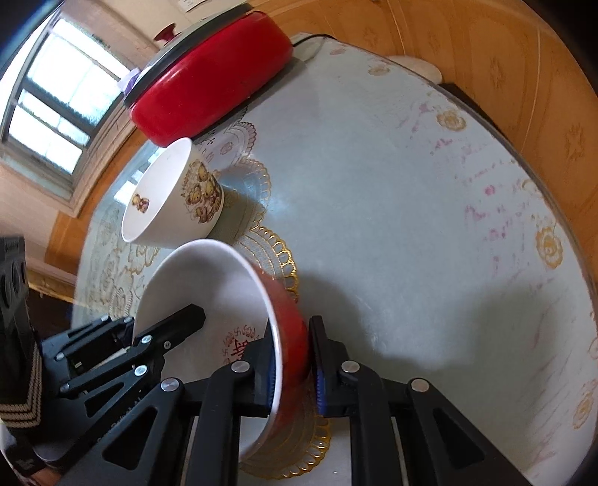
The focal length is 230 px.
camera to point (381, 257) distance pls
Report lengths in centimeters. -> 12.8
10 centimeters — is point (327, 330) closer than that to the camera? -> nope
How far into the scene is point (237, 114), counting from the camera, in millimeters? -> 280
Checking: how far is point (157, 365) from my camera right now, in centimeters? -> 10.3
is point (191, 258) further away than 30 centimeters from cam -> nope
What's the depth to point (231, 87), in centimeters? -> 23.7
